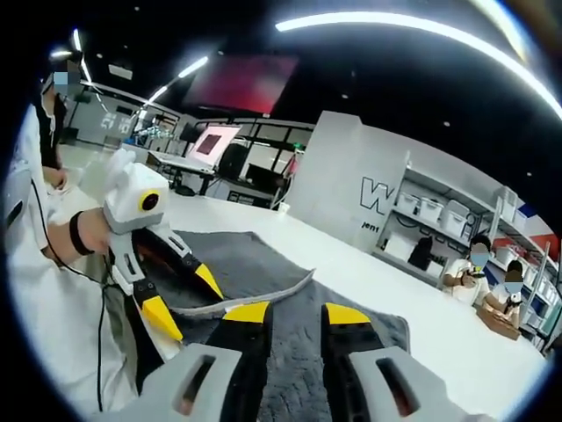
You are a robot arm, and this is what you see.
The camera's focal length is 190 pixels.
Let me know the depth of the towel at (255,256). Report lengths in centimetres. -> About 39.4 cm
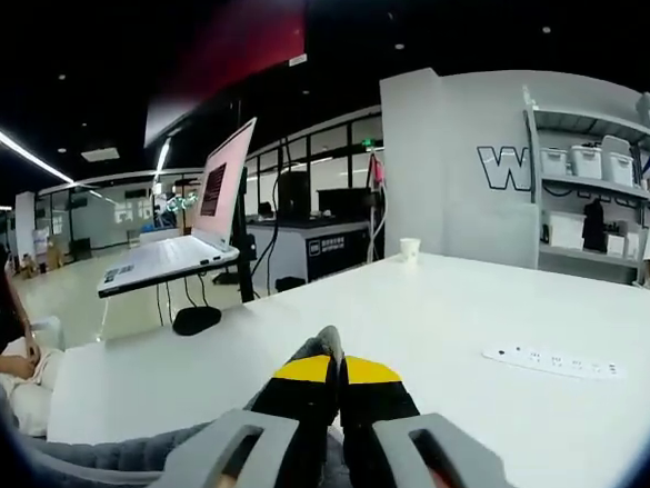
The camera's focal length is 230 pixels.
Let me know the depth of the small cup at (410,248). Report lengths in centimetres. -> About 74.5 cm
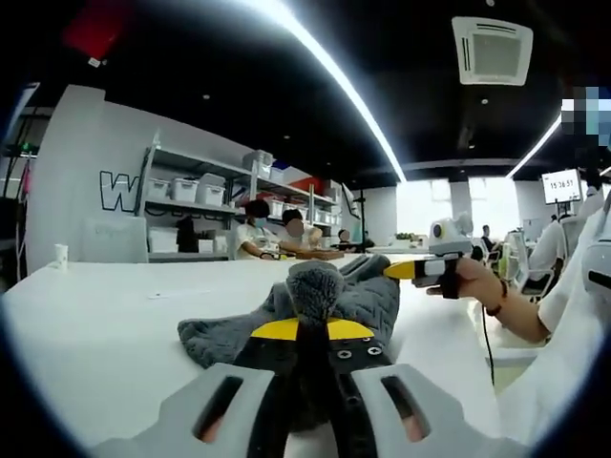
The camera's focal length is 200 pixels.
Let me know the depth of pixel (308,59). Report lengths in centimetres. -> About 163.7 cm
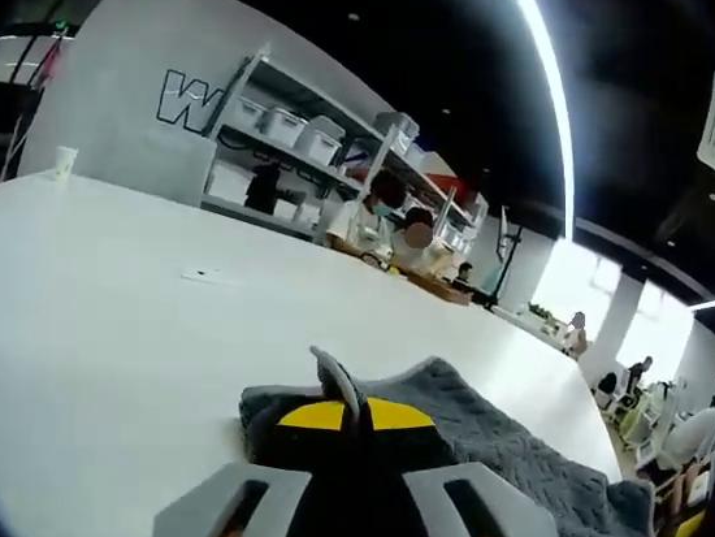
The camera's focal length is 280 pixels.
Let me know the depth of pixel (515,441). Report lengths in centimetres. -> About 18.0 cm
